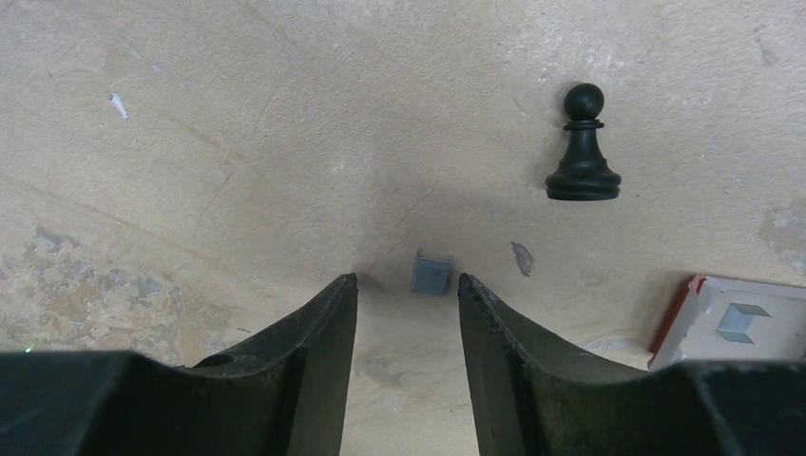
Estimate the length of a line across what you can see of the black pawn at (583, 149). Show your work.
Physical size ≈ 3.3 cm
Endpoints: (583, 84), (583, 199)
Apparent size = 199 − 84 = 115 px
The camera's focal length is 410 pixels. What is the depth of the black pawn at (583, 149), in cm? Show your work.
Distance from the camera = focal length × physical size ÷ apparent size = 410 × 3.3 ÷ 115 = 11.8 cm
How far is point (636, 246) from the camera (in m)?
0.14
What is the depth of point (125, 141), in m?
0.14
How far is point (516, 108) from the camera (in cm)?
12.6
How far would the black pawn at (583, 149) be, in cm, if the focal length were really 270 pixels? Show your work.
Distance from the camera = focal length × physical size ÷ apparent size = 270 × 3.3 ÷ 115 = 7.7 cm
